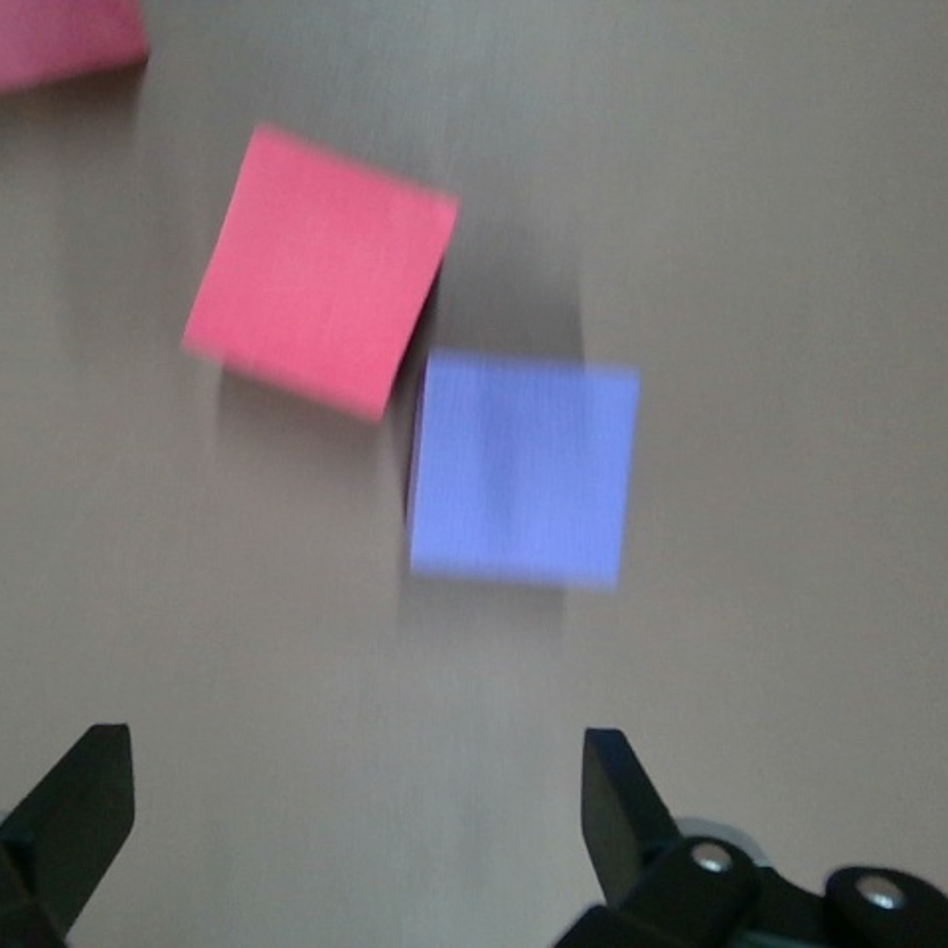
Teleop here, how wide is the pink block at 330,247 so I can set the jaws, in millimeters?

roughly 58 mm

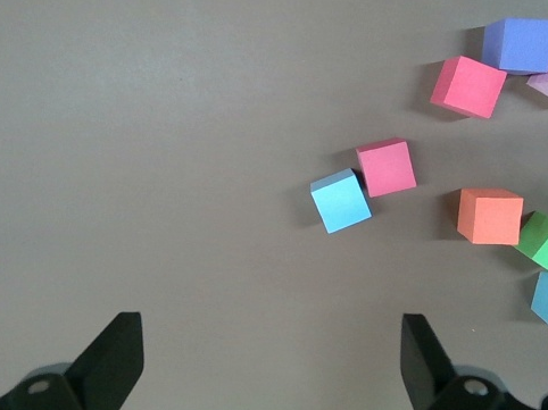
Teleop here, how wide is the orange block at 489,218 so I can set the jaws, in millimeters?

roughly 76 mm

